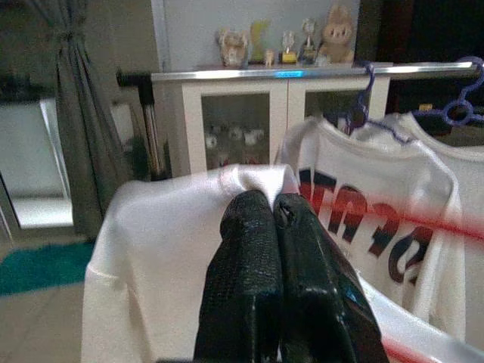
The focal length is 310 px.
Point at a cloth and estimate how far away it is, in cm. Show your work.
Position in the image: (382, 241)
Edges: (335, 128), (464, 305)
Span in pixels = √((464 − 335)² + (305 − 128)²) = 219 px
Physical span ≈ 32.8 cm
Distance = focal length × physical span / span in pixels = 310 × 32.8 / 219 = 46.4 cm
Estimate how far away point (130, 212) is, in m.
0.118
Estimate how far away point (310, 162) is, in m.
0.586
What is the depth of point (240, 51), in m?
1.200
